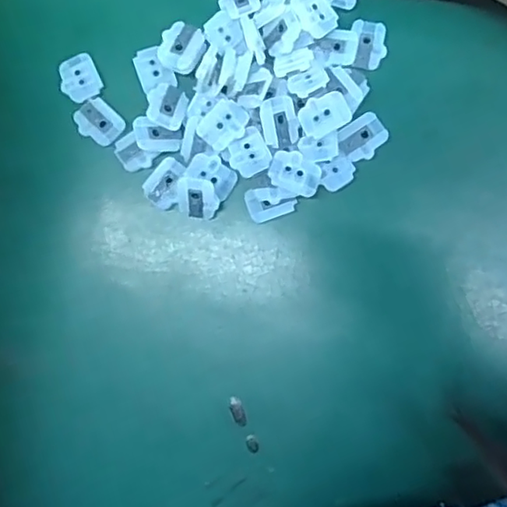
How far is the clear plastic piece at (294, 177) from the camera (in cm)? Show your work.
Endpoints: (267, 174), (321, 174)
Physical span: about 2.2 cm
Span in pixels = 321 - 267 = 54 px
Focal length: about 590 px
Distance from the camera = focal length * physical span / span in pixels = 590 * 2.2 / 54 = 24.0 cm
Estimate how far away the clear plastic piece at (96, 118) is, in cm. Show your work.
Endpoints: (79, 106), (116, 140)
Physical span: about 2.3 cm
Span in pixels = sqrt((116 - 79)^2 + (140 - 106)^2) = 50 px
Distance from the camera = focal length * physical span / span in pixels = 590 * 2.3 / 50 = 27.1 cm
